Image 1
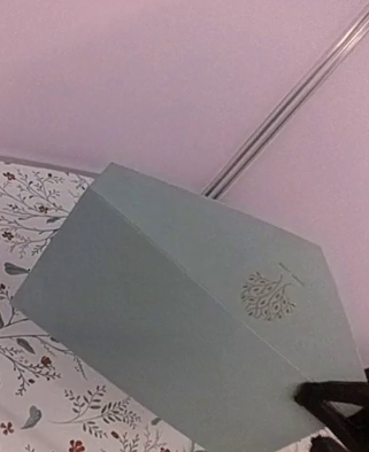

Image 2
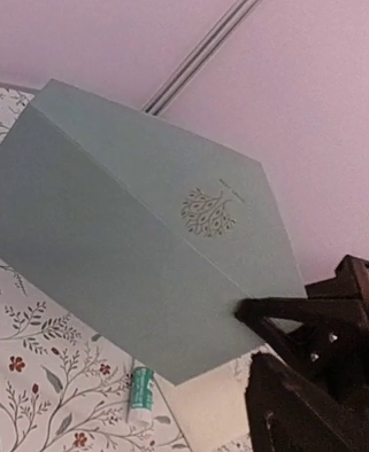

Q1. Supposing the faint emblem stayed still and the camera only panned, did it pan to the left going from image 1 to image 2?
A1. No

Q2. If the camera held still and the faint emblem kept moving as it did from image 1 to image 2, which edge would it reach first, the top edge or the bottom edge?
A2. The top edge

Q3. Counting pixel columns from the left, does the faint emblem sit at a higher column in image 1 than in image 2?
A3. Yes

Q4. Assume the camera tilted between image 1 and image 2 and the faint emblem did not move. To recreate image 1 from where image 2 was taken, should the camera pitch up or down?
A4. Up

